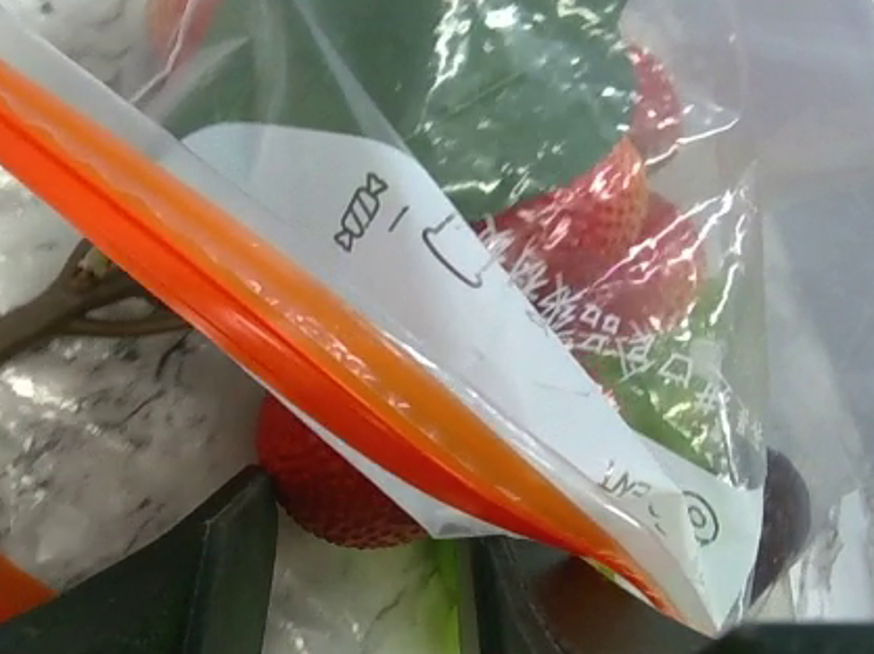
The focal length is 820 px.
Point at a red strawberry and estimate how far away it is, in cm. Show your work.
Location: (578, 226)
Endpoints: (556, 190), (604, 271)
Apparent span = sqrt((604 - 556)**2 + (271 - 190)**2) = 94 px
Physical span ~ 1.5 cm
Distance = focal length * physical span / apparent span = 820 * 1.5 / 94 = 13.1 cm
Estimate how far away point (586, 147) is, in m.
0.132
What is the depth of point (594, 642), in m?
0.072
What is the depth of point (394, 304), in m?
0.110
